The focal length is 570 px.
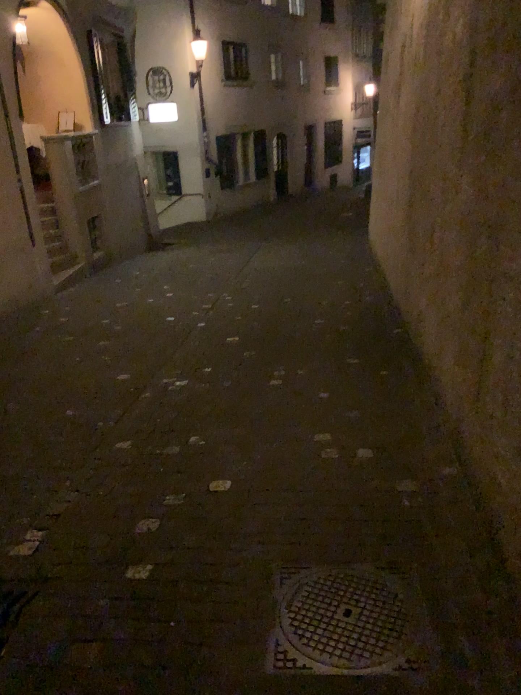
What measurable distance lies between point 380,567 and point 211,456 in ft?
4.02

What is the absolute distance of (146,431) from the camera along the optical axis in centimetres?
349

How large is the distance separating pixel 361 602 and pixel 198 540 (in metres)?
0.73

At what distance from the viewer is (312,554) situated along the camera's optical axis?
2.23 metres

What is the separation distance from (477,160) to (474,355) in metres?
0.83

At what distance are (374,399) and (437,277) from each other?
0.86 meters

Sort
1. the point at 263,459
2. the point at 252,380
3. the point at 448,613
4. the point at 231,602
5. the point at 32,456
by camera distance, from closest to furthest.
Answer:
1. the point at 448,613
2. the point at 231,602
3. the point at 263,459
4. the point at 32,456
5. the point at 252,380

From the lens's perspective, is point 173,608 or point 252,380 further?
point 252,380

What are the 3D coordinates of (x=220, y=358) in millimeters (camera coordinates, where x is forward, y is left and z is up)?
(4777, 330, -154)

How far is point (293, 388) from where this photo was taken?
4008mm

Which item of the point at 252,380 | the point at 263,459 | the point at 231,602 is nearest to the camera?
the point at 231,602

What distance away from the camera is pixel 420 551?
220 cm

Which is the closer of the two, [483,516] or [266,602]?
[266,602]

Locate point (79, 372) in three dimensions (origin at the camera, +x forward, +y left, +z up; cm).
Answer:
(460, 145, -26)

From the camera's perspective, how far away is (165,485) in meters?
2.82

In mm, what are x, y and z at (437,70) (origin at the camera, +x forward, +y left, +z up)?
(3680, -1139, 1728)

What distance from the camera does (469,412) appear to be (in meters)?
2.40

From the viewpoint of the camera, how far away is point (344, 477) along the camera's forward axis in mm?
2775

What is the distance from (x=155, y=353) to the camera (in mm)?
4996

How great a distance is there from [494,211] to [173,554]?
182cm

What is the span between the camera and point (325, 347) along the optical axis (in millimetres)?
4828

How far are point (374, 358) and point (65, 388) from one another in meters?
2.36
